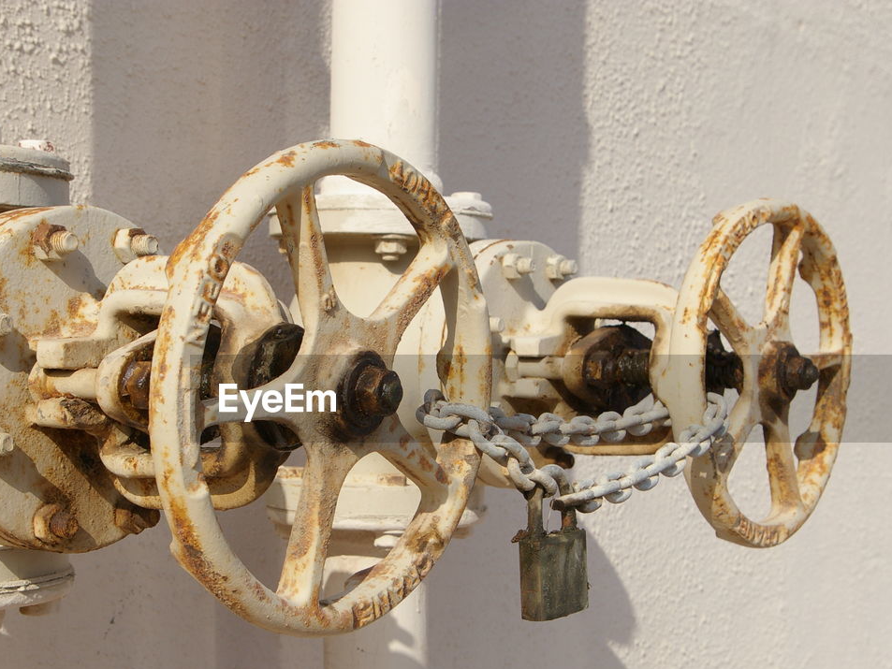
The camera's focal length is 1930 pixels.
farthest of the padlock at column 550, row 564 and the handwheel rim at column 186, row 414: padlock
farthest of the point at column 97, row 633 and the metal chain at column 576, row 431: point at column 97, row 633
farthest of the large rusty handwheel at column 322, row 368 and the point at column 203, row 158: point at column 203, row 158
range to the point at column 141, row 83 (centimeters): 150.2
